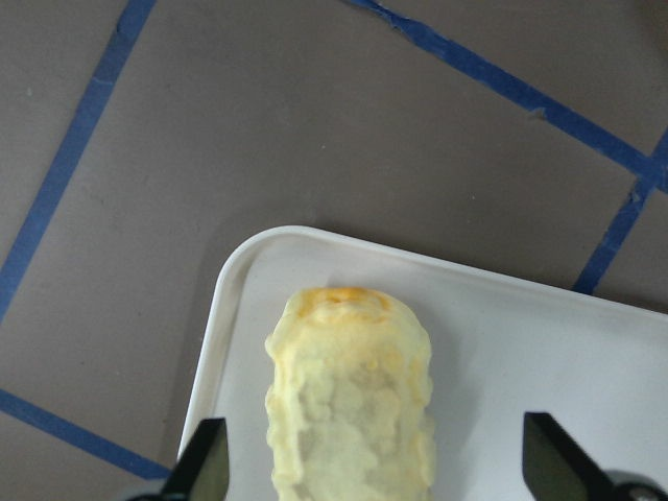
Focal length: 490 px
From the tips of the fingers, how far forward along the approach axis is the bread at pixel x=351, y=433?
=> 2.4 centimetres
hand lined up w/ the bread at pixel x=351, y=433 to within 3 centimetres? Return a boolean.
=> true
